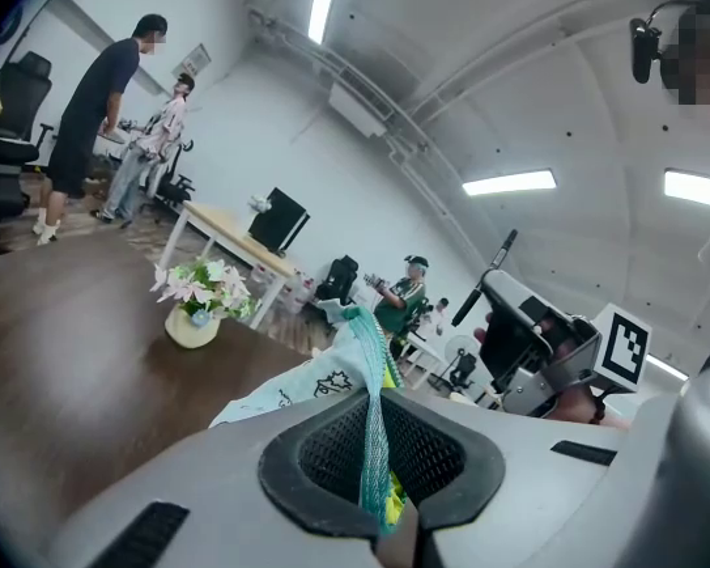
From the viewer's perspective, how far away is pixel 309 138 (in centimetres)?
275.0

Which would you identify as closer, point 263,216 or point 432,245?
point 263,216

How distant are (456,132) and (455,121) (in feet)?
0.689

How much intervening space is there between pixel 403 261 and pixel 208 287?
3561mm

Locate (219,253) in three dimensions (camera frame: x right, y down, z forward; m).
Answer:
(-2.063, -0.475, 2.705)

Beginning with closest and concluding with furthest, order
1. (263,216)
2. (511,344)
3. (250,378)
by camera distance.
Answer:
(511,344), (250,378), (263,216)

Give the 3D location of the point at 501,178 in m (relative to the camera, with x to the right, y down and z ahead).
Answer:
(1.572, -1.178, 1.695)

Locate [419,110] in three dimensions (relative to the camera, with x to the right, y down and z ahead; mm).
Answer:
(900, -2611, 2329)

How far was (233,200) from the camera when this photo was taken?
2749 mm

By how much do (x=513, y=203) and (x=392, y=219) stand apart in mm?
2200

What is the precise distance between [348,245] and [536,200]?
321.7 cm

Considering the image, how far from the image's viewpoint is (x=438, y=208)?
10.314 feet

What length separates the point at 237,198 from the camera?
9.043 ft

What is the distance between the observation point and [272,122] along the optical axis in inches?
99.67

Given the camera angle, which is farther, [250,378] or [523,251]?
[523,251]

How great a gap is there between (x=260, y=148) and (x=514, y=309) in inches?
143.20

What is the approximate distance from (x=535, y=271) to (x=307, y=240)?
5.088 m

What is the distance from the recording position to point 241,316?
41.9 centimetres

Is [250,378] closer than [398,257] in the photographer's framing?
Yes

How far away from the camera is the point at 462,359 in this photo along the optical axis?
161.77 inches

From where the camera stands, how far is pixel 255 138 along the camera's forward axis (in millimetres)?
2548

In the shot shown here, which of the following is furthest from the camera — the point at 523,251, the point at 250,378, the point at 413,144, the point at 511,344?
the point at 523,251

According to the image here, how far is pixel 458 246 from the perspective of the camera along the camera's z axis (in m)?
3.913
